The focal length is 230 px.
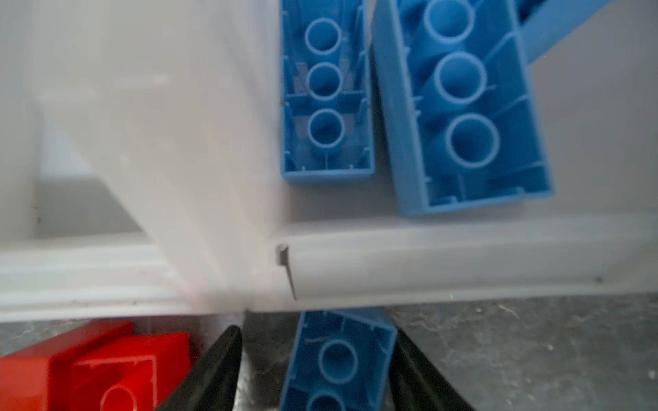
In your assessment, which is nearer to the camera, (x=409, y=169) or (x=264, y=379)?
(x=409, y=169)

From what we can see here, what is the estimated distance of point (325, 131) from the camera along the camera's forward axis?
0.09 metres

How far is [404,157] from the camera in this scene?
6.3 centimetres

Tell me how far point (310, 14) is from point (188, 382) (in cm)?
12.1

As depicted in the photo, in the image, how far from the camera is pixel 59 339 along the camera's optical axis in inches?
3.39

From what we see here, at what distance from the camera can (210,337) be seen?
102mm

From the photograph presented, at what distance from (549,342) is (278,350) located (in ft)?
0.37

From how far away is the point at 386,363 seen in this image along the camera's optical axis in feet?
0.25

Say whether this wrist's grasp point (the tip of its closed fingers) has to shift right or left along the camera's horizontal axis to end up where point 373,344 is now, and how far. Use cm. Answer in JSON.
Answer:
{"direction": "right", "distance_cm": 2.2}

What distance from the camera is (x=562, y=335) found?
9.4cm

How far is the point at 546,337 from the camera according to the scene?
9.4cm

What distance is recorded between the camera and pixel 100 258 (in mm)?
61

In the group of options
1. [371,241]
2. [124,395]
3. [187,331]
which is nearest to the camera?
[371,241]

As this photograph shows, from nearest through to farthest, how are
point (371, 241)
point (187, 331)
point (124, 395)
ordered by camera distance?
point (371, 241), point (124, 395), point (187, 331)

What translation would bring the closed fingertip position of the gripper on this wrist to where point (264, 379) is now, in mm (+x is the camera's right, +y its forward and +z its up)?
(-21, 5, -20)

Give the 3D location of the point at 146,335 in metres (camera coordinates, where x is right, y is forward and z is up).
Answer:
(-0.075, 0.102, -0.054)

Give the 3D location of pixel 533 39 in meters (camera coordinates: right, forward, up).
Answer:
(0.065, 0.069, 0.046)

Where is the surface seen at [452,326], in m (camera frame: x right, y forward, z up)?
(0.058, 0.096, -0.047)

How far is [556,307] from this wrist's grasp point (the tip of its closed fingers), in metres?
0.10

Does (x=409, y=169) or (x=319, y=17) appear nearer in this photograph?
(x=409, y=169)

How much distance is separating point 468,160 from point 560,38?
0.156 feet

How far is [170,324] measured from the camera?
0.10 metres

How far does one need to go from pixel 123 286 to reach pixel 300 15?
0.10 metres

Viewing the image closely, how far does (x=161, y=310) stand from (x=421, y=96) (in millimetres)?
98

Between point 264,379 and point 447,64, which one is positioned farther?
point 264,379

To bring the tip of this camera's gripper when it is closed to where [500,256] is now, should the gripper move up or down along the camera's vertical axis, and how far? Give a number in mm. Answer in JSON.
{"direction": "up", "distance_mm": 38}

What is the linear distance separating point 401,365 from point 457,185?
0.06 meters
